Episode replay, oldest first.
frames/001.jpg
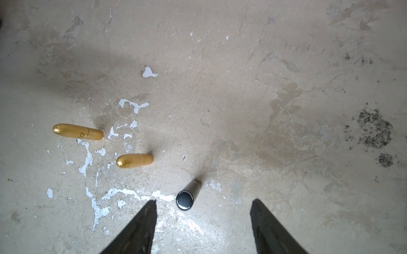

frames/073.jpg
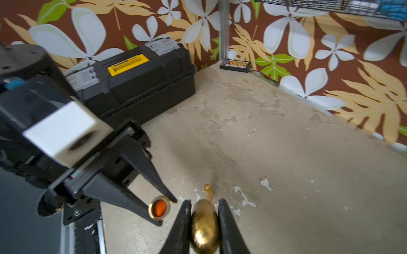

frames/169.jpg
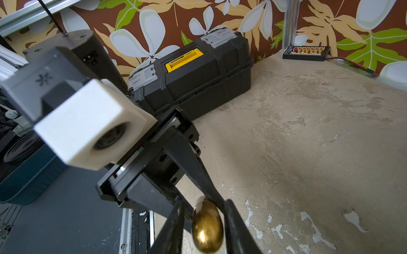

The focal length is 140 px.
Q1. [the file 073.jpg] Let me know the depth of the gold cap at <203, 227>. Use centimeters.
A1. around 7.1 cm

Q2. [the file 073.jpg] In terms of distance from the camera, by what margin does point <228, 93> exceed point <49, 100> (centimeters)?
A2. around 51.3 cm

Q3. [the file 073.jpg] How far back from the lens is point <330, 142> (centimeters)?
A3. around 41.1 cm

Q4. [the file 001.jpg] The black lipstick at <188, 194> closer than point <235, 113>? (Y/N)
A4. Y

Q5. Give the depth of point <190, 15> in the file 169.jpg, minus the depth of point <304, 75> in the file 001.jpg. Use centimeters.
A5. 26.2 cm

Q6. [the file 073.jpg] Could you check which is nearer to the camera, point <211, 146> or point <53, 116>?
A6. point <53, 116>

